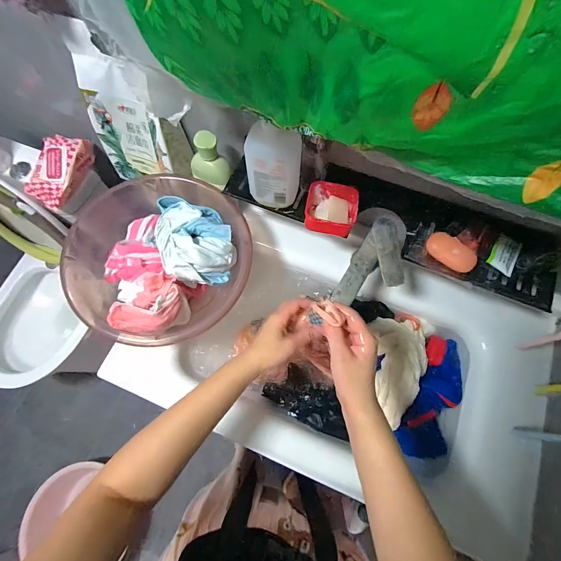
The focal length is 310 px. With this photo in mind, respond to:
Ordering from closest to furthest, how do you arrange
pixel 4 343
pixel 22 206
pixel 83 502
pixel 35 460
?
pixel 83 502, pixel 22 206, pixel 4 343, pixel 35 460

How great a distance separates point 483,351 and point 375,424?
1.341 feet

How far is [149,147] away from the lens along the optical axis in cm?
64.7

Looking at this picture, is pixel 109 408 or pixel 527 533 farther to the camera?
pixel 109 408

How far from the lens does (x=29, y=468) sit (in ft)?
4.359

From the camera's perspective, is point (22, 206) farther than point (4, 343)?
No

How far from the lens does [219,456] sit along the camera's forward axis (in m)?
1.111

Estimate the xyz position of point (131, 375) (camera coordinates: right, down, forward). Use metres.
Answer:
(-0.312, 0.199, 0.641)

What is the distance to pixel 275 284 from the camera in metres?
0.706

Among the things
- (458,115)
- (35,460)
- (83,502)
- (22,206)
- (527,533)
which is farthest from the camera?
(35,460)

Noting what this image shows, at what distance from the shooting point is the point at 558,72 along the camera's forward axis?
177 mm

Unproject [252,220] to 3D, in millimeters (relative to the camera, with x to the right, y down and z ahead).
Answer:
(-65, -138, 702)

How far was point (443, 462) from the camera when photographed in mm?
590

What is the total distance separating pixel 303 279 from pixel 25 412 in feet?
4.748

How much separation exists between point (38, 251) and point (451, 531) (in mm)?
1354

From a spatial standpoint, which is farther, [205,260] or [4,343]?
[4,343]

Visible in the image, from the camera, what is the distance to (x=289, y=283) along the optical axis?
0.715 m

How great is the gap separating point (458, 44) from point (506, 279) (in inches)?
18.08

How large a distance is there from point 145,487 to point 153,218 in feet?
1.600

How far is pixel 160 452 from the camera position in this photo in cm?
35.4

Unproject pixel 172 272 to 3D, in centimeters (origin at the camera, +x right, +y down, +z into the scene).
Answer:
(-20.6, -1.5, 58.4)

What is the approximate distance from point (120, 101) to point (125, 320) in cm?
41.4

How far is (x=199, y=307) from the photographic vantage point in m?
0.639
